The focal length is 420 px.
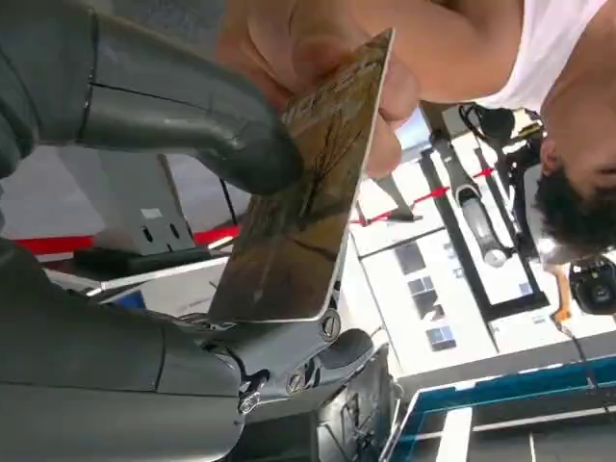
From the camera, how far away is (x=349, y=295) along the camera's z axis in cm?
556.7

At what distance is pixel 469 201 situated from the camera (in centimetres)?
176.7

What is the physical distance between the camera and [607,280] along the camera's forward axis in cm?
168.2

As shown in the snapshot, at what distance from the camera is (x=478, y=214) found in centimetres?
174.4

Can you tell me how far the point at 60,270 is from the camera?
96.0 cm

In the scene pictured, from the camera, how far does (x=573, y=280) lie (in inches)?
67.81

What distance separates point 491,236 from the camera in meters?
1.72

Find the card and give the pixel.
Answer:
(302, 193)
